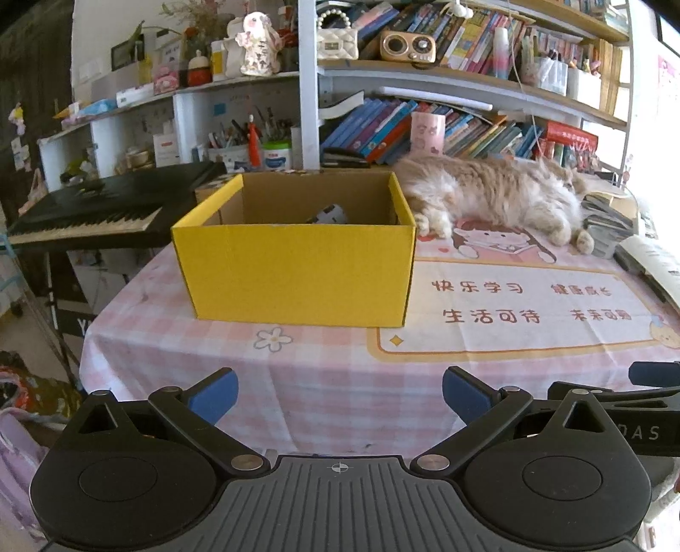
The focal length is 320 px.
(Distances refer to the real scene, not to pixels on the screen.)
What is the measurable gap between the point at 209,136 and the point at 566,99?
3.371 ft

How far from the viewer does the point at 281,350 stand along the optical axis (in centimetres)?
30.6

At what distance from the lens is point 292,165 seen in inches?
32.17

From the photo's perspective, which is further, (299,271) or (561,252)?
(561,252)

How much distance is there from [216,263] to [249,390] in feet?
0.453

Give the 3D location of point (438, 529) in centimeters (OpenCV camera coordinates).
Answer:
(1.6, 4.0, 4.1)

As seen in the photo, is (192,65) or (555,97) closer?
(555,97)

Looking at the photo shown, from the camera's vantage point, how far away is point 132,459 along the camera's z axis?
2.05 inches

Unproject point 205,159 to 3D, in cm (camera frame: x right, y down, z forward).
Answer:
(-44.3, -43.3, 89.8)

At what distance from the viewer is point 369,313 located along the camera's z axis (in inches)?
12.67

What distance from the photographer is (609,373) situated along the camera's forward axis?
0.268m

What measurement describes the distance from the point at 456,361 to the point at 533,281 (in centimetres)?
22.7

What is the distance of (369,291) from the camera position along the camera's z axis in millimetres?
306

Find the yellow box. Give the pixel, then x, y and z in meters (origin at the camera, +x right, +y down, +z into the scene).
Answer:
(298, 271), at (-0.041, -0.020, 0.296)

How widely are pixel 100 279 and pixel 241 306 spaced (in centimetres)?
120.0

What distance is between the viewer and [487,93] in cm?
72.0

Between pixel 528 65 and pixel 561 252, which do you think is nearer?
pixel 561 252

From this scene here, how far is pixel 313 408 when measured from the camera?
0.324 meters
